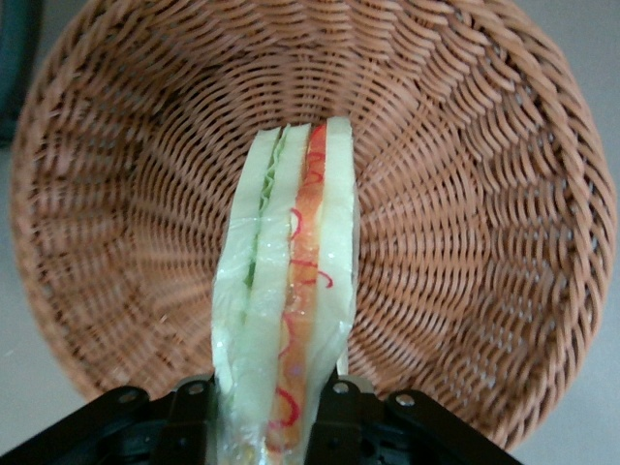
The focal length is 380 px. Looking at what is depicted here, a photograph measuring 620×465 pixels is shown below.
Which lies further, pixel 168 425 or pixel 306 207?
pixel 306 207

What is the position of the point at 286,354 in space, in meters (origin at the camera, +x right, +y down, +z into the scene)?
(-0.009, 0.038, 0.122)

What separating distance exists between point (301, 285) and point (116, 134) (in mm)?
151

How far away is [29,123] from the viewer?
0.183 meters

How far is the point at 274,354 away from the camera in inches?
4.80

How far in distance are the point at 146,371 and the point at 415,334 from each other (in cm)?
16.8

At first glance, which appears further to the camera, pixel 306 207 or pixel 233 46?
pixel 233 46

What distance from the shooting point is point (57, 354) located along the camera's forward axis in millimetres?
213

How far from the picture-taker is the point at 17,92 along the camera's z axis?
9.09 inches

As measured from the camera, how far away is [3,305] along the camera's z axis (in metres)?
0.281

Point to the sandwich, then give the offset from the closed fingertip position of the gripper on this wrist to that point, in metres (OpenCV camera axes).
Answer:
(291,281), offset (0.005, -0.037, -0.032)

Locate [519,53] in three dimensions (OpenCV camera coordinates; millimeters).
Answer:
(80, -71, 144)

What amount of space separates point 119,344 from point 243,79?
17.5 cm

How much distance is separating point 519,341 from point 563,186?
0.078 m

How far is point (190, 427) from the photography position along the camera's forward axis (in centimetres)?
9.1

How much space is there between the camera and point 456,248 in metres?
0.204

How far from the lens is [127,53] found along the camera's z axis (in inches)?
7.16

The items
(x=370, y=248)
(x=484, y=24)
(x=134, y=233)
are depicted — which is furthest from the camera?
(x=134, y=233)
